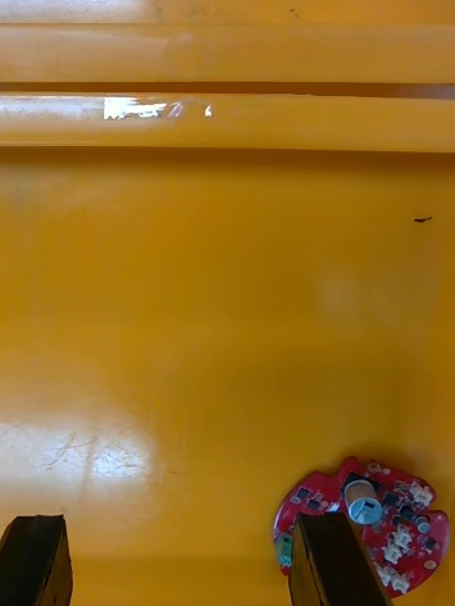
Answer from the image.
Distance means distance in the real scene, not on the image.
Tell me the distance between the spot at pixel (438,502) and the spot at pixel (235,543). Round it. 11 cm
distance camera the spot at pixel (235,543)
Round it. 29 cm
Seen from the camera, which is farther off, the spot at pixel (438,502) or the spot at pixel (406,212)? The spot at pixel (438,502)
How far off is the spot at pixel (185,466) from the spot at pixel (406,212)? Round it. 17 cm
